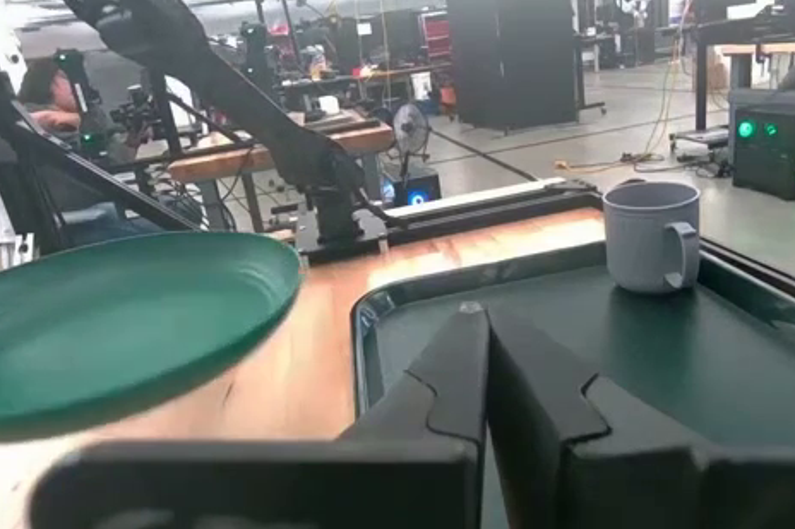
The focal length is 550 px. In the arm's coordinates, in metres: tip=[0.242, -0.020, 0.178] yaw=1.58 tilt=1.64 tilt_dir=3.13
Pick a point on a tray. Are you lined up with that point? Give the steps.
Tray: at (710, 358)
Going straight down, the gripper lands: below the image
Error right in the image ≈ 0.176 m
Error up in the image ≈ 0.277 m
Image right, in the arm's axes = (cos(yaw), sin(yaw)) = (cos(1.58), sin(1.58)) = (-0.009, 1.000)
Image up, in the arm's axes = (-sin(yaw), cos(yaw)) = (-1.000, -0.009)
Move = error right × image right + error up × image up = 0.176 × (-0.009, 1.000) + 0.277 × (-1.000, -0.009) = (-0.279, 0.174) m
Goal = tip + move = (0.242, -0.020) + (-0.279, 0.174) = (-0.037, 0.154) m
Length of the move = √((-0.279)² + 0.174²) = 0.329 m
Lined up (within 0.02 m)? 0.329 ≥ 0.02, so no
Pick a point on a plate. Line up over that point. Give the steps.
Plate: at (76, 334)
Going straight down, the gripper lands: below the image
Error right in the image ≈ -0.283 m
Error up in the image ≈ 0.257 m
Image right, in the arm's axes = (cos(yaw), sin(yaw)) = (cos(1.58), sin(1.58)) = (-0.009, 1.000)
Image up, in the arm's axes = (-sin(yaw), cos(yaw)) = (-1.000, -0.009)
Move = error right × image right + error up × image up = -0.283 × (-0.009, 1.000) + 0.257 × (-1.000, -0.009) = (-0.254, -0.285) m
Goal = tip + move = (0.242, -0.020) + (-0.254, -0.285) = (-0.012, -0.305) m
Length of the move = √((-0.254)² + (-0.285)²) = 0.382 m
Lined up to begin with (within 0.02 m)? 0.382 ≥ 0.02, so no
